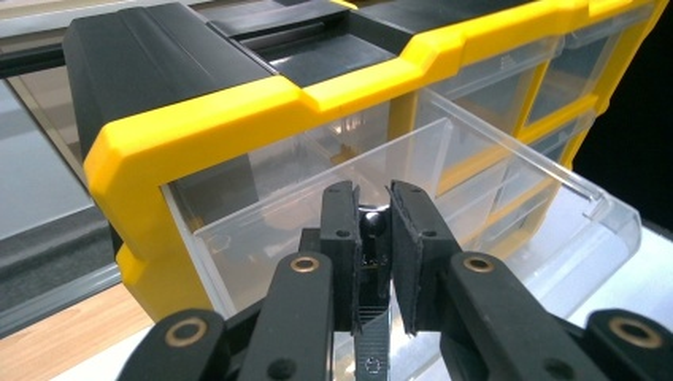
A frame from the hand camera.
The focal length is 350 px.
Query: How far away from the viewer does the spot at (x=578, y=92) sit?
[a] 144 cm
[b] 31 cm
[c] 67 cm
Result: [b] 31 cm
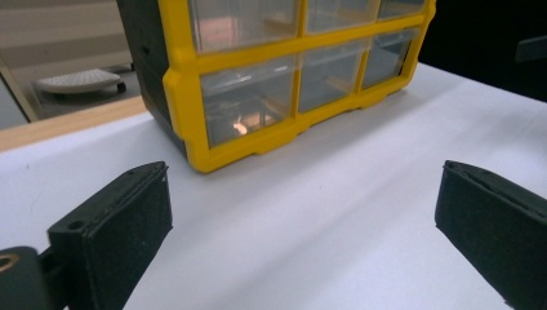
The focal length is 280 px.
Query: How far away from the viewer does the spot at (x=151, y=203) sit?
[a] 2 cm
[b] 8 cm
[c] 3 cm
[d] 5 cm
Result: [b] 8 cm
